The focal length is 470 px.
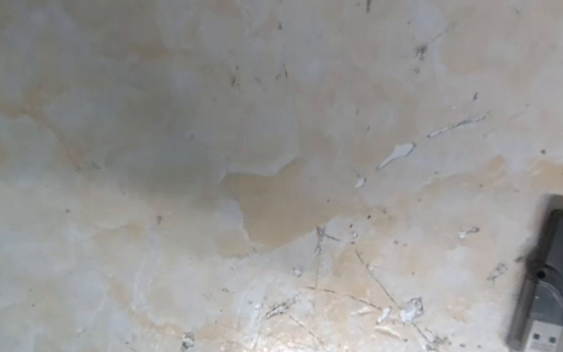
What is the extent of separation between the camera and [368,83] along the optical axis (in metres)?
0.165

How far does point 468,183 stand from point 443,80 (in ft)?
0.115

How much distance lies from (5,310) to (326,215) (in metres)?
0.127

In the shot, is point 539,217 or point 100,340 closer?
point 539,217

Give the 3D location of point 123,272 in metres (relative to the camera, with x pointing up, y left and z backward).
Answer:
(-0.035, 0.058, -0.180)

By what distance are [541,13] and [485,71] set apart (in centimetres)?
2.5

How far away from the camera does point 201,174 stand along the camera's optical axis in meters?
0.174

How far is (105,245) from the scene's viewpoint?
0.180 m

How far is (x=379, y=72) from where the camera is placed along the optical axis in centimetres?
16.4

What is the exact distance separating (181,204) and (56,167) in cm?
4.6

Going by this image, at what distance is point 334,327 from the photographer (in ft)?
0.572

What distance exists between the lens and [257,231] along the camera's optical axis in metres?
0.174

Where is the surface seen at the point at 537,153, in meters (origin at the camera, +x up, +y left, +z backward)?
(0.007, -0.091, -0.161)

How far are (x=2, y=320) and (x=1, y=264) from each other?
0.069ft

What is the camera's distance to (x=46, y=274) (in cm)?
18.3

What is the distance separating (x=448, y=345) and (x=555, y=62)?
0.102 metres

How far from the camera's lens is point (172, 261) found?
0.178 meters

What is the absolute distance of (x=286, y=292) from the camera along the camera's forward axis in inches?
6.89

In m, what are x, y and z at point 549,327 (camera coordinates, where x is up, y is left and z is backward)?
(-0.051, -0.097, -0.159)
